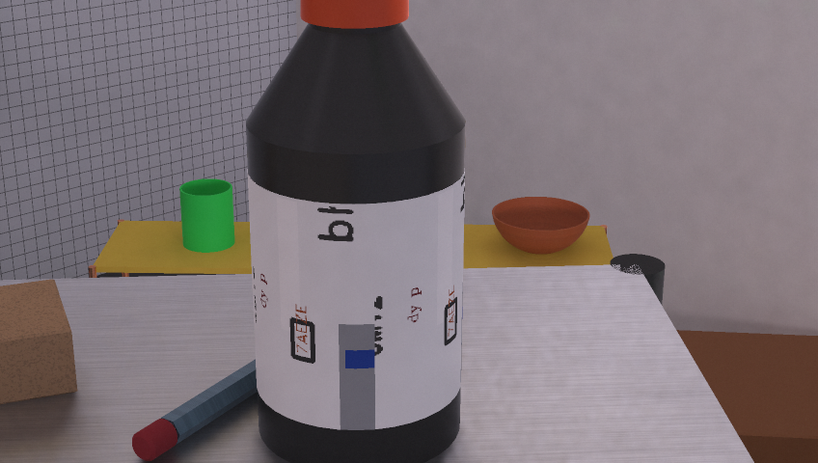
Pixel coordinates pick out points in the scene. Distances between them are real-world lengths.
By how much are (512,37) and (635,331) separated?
339.5 centimetres

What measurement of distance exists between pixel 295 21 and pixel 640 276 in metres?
4.075

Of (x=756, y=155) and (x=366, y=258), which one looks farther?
(x=756, y=155)

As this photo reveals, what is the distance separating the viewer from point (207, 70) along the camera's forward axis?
4.316 m

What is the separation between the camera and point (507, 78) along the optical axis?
387.4 cm

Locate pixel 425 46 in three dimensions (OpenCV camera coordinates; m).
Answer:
(0.051, -0.560, 4.089)

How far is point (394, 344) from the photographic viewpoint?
379 millimetres

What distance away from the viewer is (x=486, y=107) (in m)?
3.966

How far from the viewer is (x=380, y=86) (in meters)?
0.362

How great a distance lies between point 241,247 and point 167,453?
5.814ft

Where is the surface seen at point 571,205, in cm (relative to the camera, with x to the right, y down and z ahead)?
(26.5, -4.2, 219.9)

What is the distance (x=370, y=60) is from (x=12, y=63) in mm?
3672

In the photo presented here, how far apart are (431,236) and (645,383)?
113mm

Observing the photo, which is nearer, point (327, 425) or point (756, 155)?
point (327, 425)

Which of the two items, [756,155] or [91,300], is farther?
[756,155]

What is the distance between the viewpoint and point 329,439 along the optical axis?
0.389 metres

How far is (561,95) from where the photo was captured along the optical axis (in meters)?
3.740

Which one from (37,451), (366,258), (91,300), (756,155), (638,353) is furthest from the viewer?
(756,155)

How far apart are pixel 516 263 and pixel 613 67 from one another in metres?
1.603

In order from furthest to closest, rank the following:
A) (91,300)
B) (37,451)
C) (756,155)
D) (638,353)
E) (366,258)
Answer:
(756,155) > (91,300) > (638,353) > (37,451) > (366,258)

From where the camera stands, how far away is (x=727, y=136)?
3.374 meters

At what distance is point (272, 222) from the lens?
0.374m

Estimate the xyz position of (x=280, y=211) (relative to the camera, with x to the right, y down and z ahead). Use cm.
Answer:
(-3.5, -0.5, 37.0)
